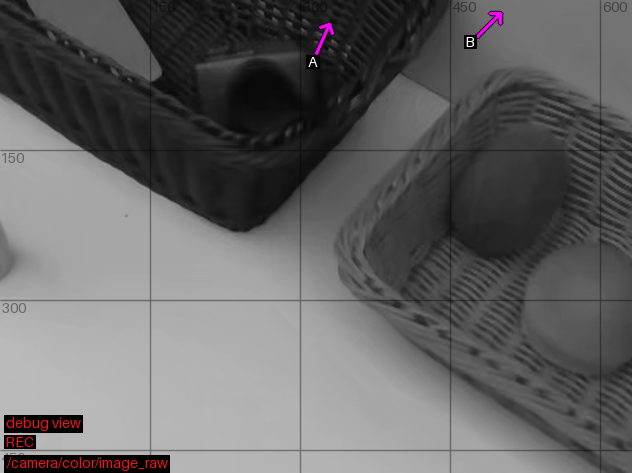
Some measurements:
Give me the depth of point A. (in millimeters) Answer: 601 millimetres.
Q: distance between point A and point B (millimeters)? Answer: 111 millimetres.
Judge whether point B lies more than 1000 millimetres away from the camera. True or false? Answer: False.
